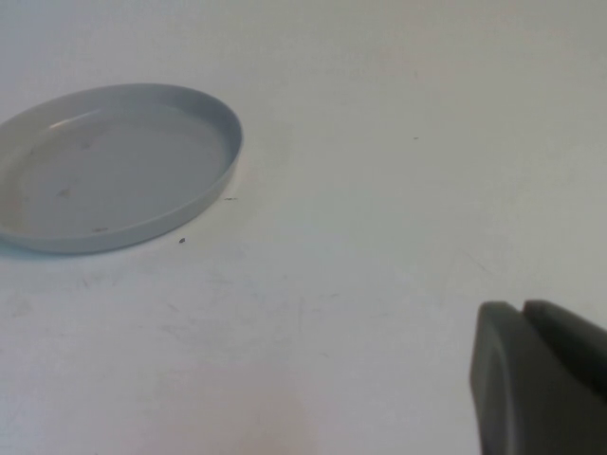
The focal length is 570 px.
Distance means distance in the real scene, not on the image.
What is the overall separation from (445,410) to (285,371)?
7.1cm

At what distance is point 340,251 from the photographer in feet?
1.05

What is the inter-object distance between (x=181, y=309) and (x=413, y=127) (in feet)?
0.75

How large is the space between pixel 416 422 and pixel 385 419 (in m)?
0.01

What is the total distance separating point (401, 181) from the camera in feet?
1.22

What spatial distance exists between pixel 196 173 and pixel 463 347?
20.8cm

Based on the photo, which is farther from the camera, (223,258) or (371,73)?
(371,73)

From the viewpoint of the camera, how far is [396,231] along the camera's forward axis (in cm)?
33.3

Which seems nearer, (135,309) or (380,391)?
(380,391)

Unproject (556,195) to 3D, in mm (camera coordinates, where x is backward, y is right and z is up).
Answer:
(-354, 160, 23)

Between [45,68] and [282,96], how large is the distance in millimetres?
226

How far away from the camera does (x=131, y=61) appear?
534 millimetres

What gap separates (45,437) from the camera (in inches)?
9.44

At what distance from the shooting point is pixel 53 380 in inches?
10.30

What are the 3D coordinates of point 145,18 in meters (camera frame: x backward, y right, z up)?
(-0.619, -0.161, 0.232)

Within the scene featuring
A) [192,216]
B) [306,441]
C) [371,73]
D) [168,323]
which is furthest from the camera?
[371,73]

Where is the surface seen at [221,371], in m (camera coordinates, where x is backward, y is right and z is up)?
(-0.262, -0.034, -0.063)

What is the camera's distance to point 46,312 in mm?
294

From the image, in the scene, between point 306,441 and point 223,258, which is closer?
point 306,441

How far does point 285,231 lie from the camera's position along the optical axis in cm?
33.6

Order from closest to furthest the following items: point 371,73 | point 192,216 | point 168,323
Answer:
point 168,323, point 192,216, point 371,73

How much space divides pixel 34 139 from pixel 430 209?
0.29 metres

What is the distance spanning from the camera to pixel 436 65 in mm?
503
